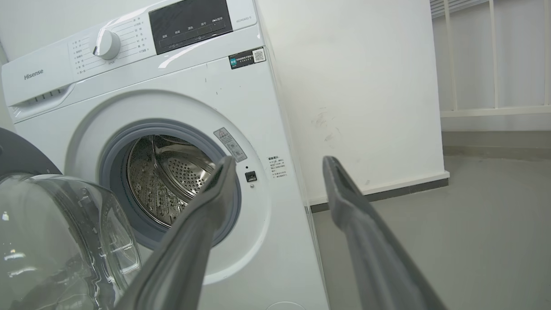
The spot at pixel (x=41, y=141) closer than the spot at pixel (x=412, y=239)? yes
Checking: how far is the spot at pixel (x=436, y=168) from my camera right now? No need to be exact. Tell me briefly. 1044 mm.
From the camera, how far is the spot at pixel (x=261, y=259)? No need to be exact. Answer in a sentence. Its depth is about 540 mm.
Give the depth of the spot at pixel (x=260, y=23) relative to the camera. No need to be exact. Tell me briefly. About 396 mm from the camera.
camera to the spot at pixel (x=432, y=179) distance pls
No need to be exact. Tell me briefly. Close to 1059 mm.
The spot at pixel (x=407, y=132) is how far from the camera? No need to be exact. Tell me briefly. 997 mm from the camera.
